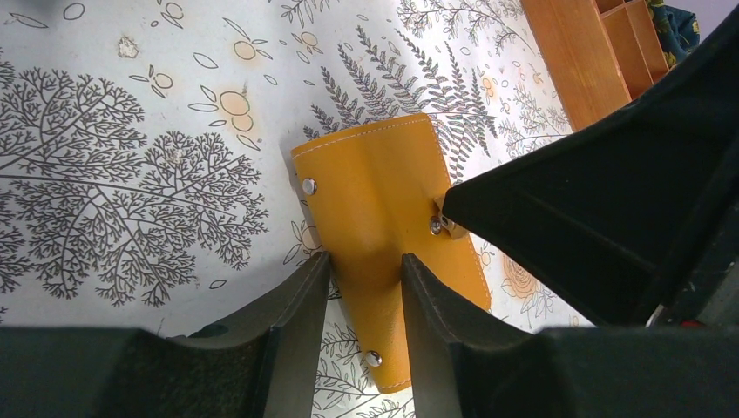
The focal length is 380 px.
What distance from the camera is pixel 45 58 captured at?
0.11 metres

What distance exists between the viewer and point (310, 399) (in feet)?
0.35

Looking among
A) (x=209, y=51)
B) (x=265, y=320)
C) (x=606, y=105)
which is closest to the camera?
(x=265, y=320)

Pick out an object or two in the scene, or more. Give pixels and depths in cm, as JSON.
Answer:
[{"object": "holder", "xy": [375, 192], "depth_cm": 14.7}]

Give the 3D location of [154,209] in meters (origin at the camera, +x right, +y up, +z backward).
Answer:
(-0.069, 0.001, -0.119)

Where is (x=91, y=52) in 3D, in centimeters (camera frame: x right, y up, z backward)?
(-8.7, 5.0, -11.5)

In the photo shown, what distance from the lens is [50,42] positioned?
4.31 inches

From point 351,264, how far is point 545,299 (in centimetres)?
17.3

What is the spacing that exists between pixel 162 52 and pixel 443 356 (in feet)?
0.43

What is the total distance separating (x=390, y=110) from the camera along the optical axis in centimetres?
19.4

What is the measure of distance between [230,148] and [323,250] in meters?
0.05

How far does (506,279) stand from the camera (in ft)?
0.76

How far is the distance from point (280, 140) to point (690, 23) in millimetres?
511

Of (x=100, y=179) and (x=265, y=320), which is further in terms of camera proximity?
(x=100, y=179)

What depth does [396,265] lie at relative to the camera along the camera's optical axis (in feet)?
0.49

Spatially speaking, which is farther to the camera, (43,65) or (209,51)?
(209,51)

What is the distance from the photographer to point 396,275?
0.15m

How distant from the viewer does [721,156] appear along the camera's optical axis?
8.4 cm
